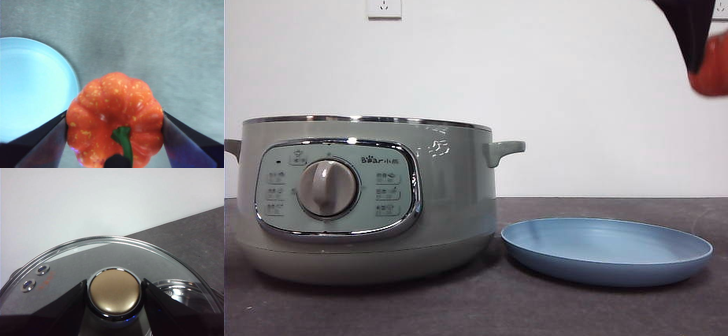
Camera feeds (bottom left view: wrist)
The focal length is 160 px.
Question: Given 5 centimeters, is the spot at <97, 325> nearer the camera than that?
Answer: no

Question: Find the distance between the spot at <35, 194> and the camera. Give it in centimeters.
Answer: 61.9 centimeters

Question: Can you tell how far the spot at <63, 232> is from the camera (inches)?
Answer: 29.3 inches

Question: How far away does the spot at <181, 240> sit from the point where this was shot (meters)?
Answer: 0.751 meters

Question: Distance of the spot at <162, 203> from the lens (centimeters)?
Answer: 80.4 centimeters

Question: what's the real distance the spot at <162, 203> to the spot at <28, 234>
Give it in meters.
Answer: 0.655 meters

